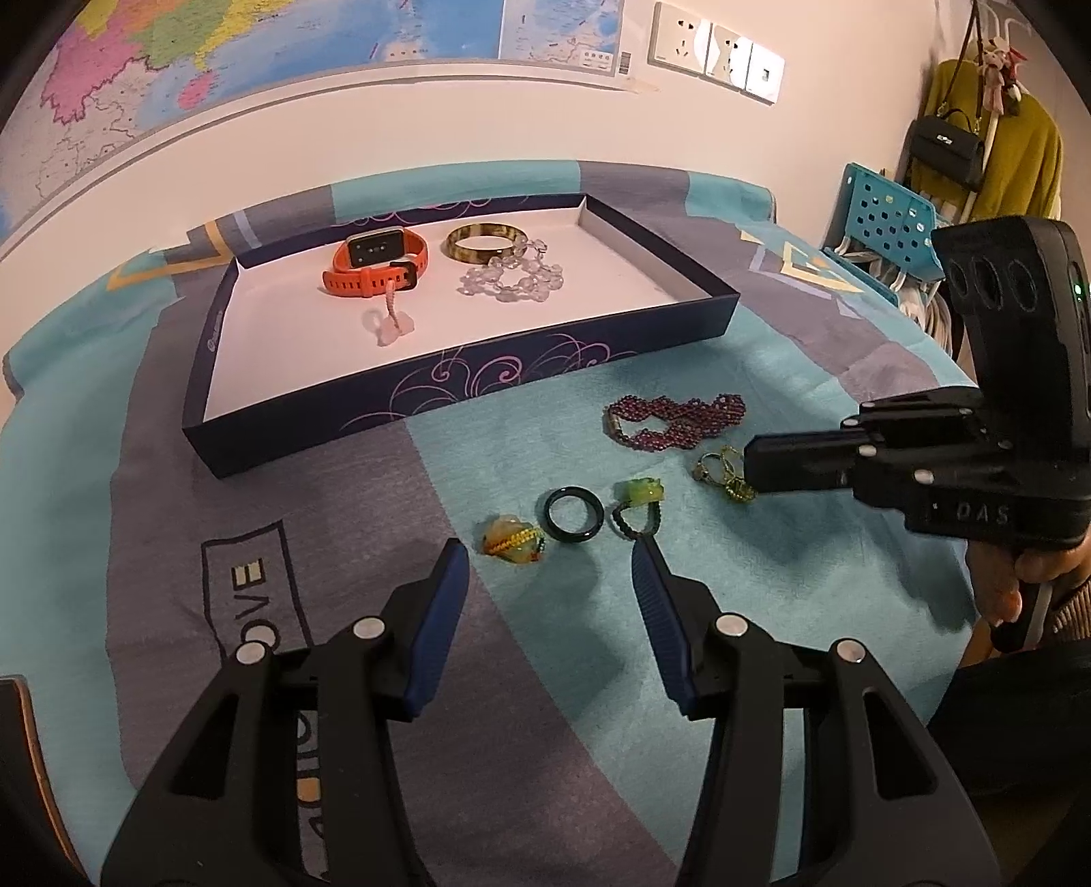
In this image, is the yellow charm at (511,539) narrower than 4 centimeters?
Yes
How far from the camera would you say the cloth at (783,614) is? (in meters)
0.132 meters
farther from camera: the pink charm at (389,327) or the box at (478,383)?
The pink charm
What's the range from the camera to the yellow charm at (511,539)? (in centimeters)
13.7 centimeters
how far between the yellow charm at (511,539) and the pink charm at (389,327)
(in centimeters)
14.6 centimeters
